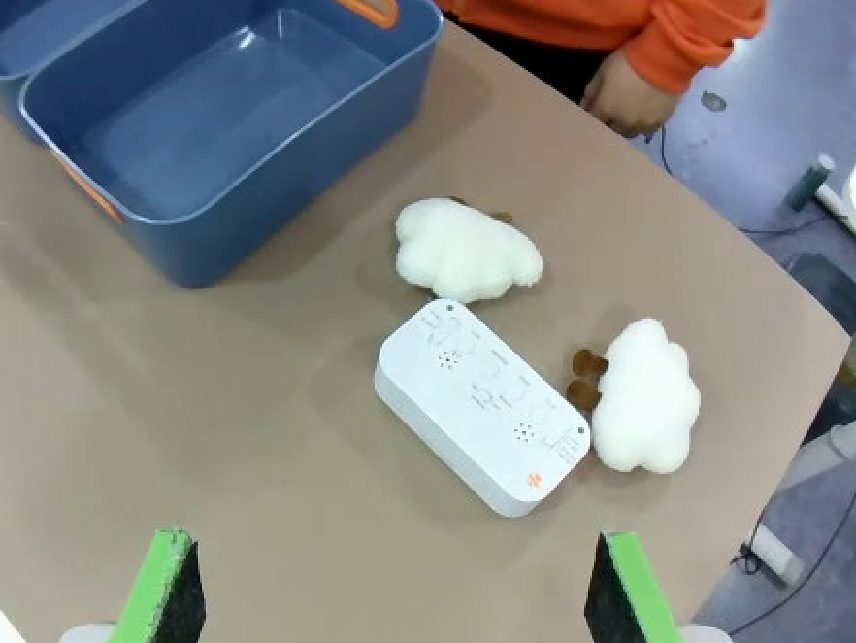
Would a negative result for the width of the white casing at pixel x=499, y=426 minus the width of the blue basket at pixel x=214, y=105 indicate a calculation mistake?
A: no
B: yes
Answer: A
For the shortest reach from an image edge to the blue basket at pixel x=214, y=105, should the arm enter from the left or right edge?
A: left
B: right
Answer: A
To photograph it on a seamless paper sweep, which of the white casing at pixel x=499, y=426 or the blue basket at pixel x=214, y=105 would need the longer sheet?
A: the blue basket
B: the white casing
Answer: A
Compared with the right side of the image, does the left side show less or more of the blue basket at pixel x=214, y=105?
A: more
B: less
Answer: A
